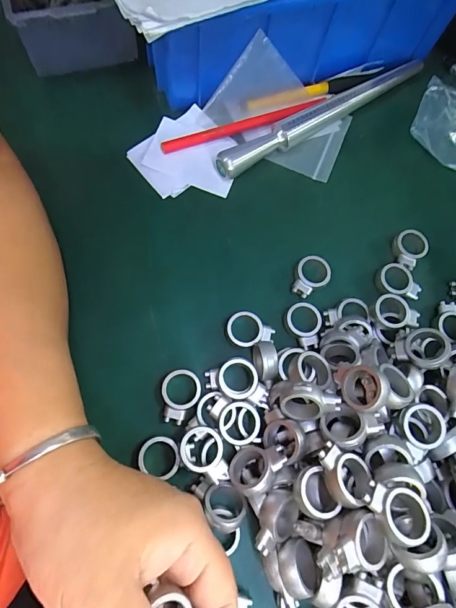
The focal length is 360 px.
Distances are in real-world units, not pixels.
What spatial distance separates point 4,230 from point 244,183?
179mm

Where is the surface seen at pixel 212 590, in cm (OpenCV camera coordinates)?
(-0.7, 12.5, 15.5)

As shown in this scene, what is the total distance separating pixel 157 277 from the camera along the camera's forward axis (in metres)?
0.273

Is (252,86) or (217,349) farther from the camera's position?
(252,86)

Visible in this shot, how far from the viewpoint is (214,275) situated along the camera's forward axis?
0.279 meters

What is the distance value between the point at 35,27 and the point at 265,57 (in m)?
0.187

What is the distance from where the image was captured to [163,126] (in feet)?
0.983

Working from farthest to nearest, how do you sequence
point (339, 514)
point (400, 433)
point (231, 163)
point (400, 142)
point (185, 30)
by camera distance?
point (400, 142) → point (231, 163) → point (185, 30) → point (400, 433) → point (339, 514)

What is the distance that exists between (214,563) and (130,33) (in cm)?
36.2

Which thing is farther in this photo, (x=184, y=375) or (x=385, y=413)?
(x=184, y=375)

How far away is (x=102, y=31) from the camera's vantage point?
290mm

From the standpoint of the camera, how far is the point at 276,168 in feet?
0.995

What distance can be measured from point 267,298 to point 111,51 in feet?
0.847

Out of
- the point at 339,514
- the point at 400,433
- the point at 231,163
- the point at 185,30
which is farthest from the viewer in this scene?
the point at 231,163

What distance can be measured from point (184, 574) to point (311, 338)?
0.509ft

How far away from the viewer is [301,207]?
29.6 centimetres

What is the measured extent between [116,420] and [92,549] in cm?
9.1

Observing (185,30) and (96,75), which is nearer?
(185,30)

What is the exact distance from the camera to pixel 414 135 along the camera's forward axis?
0.315 m

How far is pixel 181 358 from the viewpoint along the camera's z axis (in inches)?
9.64

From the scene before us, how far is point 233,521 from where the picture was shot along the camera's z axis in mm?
202

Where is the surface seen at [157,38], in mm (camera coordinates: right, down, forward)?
(-47, -176, 237)

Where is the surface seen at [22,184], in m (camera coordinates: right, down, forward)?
(-0.129, -0.075, 0.223)
